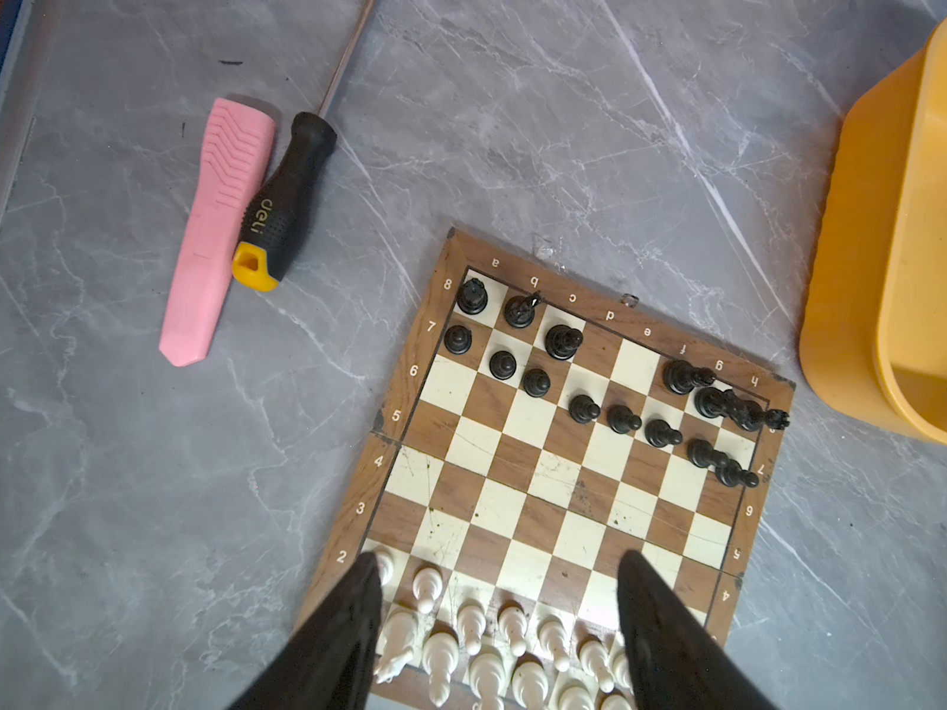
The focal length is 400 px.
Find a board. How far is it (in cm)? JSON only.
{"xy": [531, 480], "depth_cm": 23.1}
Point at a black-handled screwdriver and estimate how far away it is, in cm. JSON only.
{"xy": [283, 196], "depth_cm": 21.5}
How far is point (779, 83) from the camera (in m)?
0.290
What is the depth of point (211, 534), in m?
0.223
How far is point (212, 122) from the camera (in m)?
0.225
